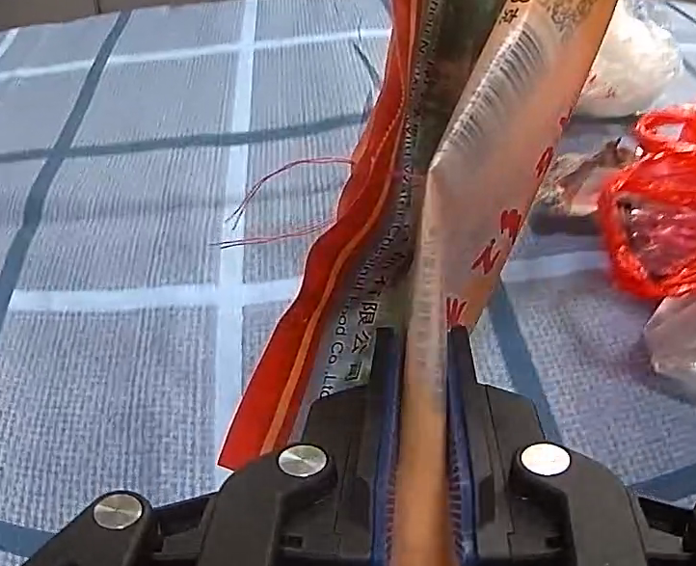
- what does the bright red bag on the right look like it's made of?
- thin, crinkly plastic
- Compare the white plastic bag seen at (635,47) with the orange snack wrapper seen at (519,105): which one is closer to the camera?
- The orange snack wrapper
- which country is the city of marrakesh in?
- morocco
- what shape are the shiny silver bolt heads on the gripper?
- they're round, like little discs.
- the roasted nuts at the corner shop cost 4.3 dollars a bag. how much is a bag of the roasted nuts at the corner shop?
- 4.3 dollars
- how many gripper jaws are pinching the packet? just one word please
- two
- Which one is closer up, pixel (213,36) or pixel (476,199)?
- Pixel (476,199)
- Compare the depth of pixel (29,114) and pixel (330,162). Which is farther?
- Pixel (29,114)
